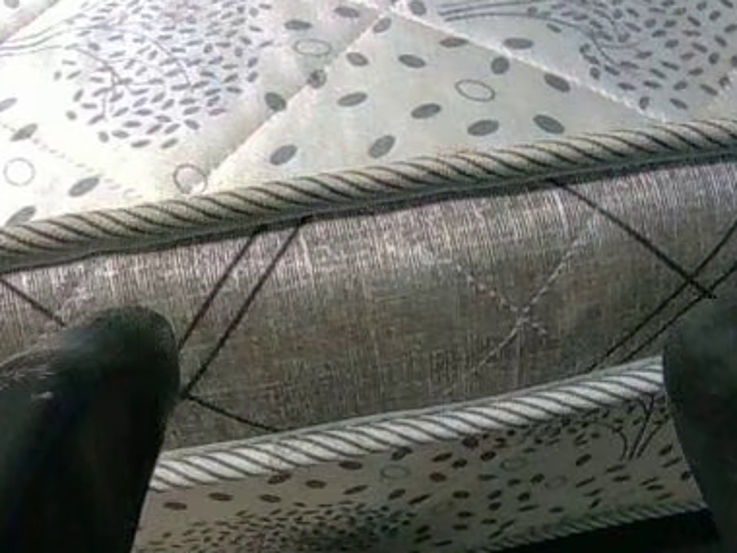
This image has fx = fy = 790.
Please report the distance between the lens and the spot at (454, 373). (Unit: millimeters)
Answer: 217 millimeters
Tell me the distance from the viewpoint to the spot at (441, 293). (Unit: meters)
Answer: 0.205 meters
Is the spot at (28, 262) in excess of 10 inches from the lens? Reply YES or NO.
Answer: NO
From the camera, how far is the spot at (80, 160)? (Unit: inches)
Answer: 8.6 inches
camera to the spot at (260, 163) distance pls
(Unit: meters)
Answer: 0.212 meters
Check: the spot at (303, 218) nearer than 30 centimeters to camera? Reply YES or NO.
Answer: YES
